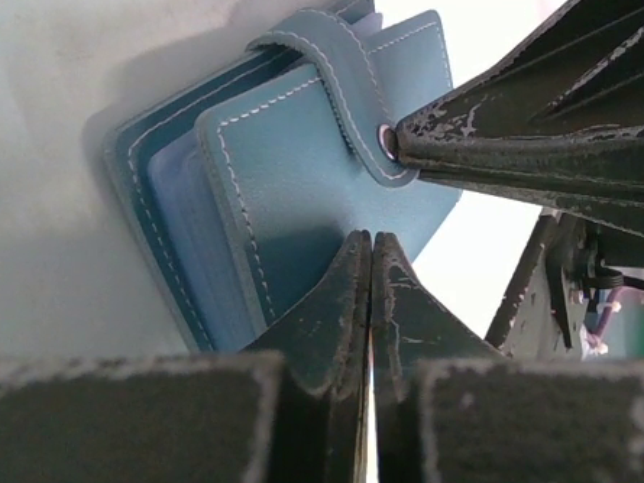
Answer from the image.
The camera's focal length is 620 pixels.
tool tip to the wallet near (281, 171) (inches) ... 1.4
